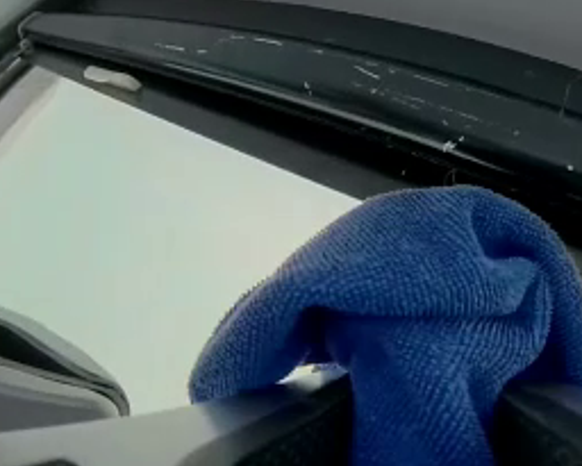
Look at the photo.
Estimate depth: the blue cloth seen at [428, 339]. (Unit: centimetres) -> 7 centimetres.
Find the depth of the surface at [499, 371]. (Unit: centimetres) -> 7 centimetres.
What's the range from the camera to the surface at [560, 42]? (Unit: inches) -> 7 inches.
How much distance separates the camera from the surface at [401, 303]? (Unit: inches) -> 3 inches.
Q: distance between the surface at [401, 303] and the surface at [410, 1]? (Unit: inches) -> 10 inches.
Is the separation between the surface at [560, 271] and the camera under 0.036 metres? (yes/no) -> No.
